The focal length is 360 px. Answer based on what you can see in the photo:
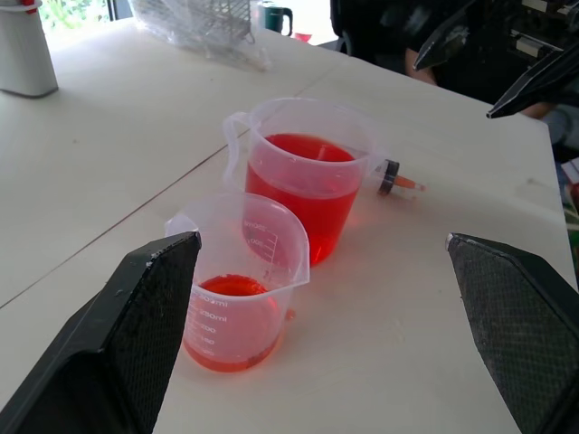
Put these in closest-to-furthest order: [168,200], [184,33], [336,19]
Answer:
1. [168,200]
2. [184,33]
3. [336,19]

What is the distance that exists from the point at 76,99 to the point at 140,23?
0.261 m

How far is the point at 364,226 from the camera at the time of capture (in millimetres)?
331

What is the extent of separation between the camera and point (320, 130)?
0.303m

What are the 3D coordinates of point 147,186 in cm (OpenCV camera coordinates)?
(-13.0, -2.9, 32.8)

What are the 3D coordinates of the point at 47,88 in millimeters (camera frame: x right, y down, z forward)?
(-283, -153, 413)

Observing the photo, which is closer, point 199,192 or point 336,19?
point 199,192

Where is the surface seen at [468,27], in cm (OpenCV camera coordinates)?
(13.0, -14.0, 25.8)

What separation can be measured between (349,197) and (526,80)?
0.130m

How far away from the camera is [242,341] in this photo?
0.202 meters

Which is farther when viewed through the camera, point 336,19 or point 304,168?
point 336,19

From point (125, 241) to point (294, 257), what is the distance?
0.142m

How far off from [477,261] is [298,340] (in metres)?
0.175

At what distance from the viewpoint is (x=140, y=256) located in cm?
7.5

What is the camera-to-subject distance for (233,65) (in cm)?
57.6

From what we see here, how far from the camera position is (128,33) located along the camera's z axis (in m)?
0.606

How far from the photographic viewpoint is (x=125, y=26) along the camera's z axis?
24.47 inches

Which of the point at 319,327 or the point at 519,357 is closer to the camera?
the point at 519,357

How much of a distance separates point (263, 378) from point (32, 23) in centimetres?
42.1

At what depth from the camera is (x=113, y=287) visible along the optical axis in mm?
66

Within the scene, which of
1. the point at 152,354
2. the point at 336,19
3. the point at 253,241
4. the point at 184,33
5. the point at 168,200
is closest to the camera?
the point at 152,354

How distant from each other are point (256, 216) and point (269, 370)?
0.314ft

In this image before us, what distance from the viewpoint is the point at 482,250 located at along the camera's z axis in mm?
82
